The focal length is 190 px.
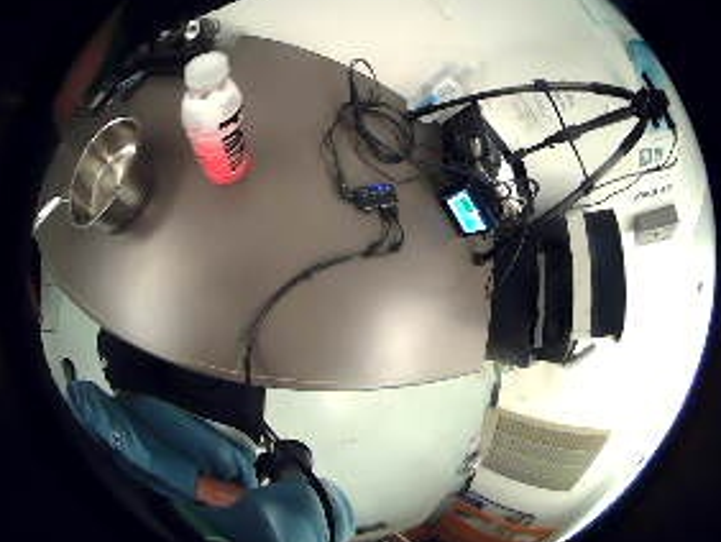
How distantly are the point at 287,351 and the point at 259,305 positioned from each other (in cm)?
7.7

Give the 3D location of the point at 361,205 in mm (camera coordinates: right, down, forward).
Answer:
(2, -106, 304)

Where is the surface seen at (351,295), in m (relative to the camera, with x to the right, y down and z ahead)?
(-0.014, 0.038, 0.298)

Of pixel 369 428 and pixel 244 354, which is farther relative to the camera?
pixel 369 428

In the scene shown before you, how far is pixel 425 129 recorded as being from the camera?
15.23 inches

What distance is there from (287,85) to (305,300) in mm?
414

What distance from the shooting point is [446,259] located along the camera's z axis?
370 mm

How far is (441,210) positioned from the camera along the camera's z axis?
37.7cm

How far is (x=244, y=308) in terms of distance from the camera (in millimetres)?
238

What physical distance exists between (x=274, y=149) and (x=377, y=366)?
392 mm

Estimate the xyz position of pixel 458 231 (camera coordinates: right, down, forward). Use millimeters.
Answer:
(218, -85, 391)

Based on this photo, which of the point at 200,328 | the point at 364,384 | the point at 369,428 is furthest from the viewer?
the point at 369,428

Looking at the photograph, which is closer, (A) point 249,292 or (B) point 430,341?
(A) point 249,292

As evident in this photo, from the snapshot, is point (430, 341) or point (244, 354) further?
point (430, 341)

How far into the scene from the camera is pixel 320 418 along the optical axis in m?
1.111

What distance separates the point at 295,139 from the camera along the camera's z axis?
273 millimetres

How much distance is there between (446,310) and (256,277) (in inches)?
13.33

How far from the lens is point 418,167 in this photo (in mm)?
366

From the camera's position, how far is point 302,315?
0.271 metres

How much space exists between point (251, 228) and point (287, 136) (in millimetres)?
171

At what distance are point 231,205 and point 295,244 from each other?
11.1 cm

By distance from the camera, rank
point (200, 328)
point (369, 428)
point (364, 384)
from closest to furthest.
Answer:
point (200, 328), point (364, 384), point (369, 428)

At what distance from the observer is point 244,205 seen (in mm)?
242
